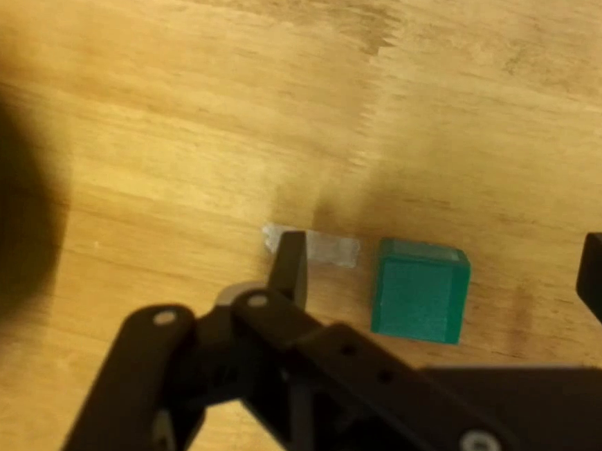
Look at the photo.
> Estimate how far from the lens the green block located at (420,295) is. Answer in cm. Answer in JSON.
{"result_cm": 18.6}
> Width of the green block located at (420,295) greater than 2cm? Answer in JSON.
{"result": true}
